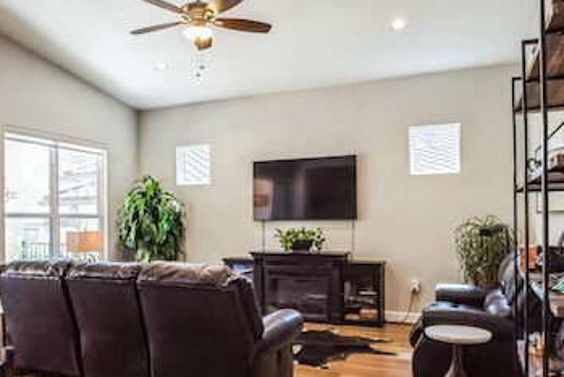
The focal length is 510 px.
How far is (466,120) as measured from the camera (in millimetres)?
5969

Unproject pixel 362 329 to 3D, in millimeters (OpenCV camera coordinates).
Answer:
(879, 1571, 5701)

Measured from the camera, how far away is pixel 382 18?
4859mm

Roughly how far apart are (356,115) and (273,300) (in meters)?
2.48

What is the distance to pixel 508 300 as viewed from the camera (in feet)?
12.6

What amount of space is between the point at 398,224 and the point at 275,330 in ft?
10.9

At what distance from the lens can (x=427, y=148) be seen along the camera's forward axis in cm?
612

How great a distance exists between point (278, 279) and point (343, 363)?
195cm

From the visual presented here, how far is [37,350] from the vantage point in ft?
11.8

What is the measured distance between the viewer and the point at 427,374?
3730 millimetres

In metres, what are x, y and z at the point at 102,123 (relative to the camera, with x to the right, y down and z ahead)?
(-2.45, -0.87, 6.71)

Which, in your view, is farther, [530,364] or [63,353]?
[63,353]

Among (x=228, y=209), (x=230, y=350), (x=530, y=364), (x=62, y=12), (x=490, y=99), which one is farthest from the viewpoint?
(x=228, y=209)

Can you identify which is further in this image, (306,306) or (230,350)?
(306,306)

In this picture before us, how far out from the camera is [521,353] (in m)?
2.67

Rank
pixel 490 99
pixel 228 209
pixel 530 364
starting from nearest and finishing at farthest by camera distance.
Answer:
pixel 530 364, pixel 490 99, pixel 228 209

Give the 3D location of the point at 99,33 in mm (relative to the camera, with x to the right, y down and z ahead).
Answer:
(-1903, -1604, 5160)

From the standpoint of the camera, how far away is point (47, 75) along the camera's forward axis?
5.79 m

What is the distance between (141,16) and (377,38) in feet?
7.62

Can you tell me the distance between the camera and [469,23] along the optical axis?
493cm

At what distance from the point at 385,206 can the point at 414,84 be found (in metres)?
1.45

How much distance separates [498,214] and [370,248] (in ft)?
4.68

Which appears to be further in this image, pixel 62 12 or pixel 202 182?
pixel 202 182
